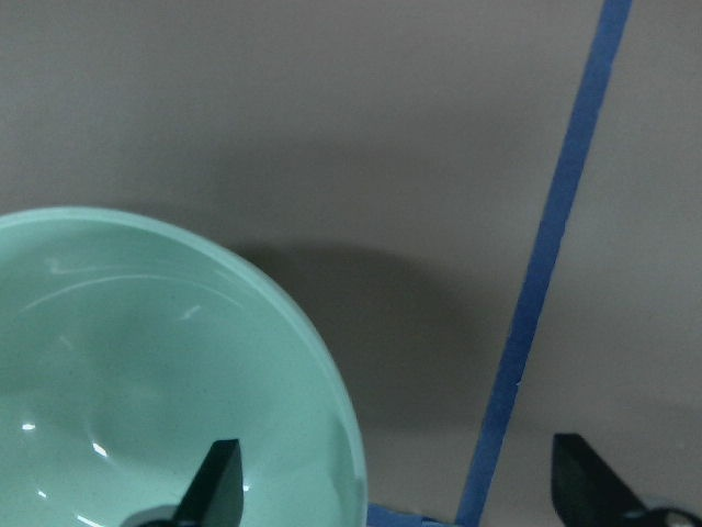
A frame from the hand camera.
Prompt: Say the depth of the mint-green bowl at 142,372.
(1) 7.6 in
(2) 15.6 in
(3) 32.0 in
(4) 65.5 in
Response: (1) 7.6 in

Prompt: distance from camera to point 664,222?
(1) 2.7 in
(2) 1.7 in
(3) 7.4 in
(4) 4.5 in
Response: (3) 7.4 in

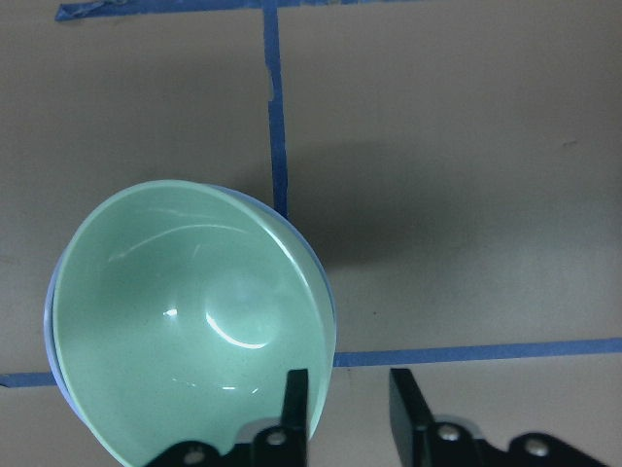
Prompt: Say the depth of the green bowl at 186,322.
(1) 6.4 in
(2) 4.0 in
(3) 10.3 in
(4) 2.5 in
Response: (3) 10.3 in

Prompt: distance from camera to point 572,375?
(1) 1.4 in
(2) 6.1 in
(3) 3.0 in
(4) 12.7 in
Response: (4) 12.7 in

